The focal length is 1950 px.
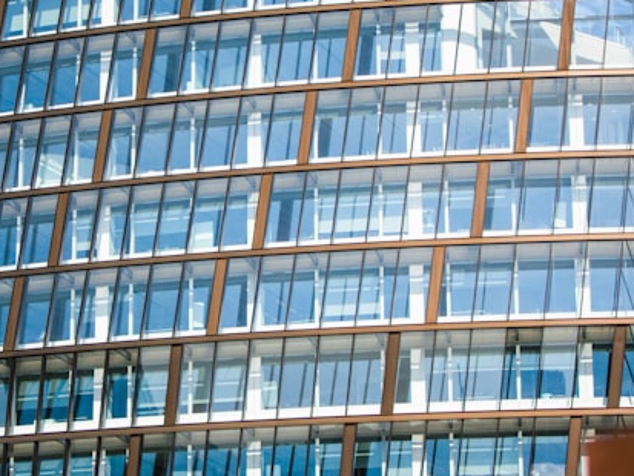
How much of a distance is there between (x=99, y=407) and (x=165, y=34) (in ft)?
41.9

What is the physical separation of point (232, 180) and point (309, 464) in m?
9.68

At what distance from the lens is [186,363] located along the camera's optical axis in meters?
61.3

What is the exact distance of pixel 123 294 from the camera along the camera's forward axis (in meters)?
62.8

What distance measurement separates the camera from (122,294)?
2475 inches

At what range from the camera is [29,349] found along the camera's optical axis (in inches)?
2485

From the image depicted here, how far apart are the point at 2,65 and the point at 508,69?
59.4 ft

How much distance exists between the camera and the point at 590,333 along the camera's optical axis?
58.1 m

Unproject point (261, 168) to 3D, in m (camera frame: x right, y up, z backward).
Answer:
(-1.77, 2.23, -62.28)

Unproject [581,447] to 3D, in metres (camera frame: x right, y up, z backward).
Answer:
(7.56, -6.02, -56.76)

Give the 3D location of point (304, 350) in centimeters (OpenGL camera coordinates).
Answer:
(-38, -348, -6024)

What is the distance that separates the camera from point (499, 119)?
60744mm

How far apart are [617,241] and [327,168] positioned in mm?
9366

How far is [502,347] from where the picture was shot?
58.7 metres

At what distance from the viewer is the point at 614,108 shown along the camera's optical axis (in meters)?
60.1

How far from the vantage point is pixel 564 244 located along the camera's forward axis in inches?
2324

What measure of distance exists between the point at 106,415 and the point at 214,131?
984cm

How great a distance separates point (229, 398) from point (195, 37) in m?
12.4
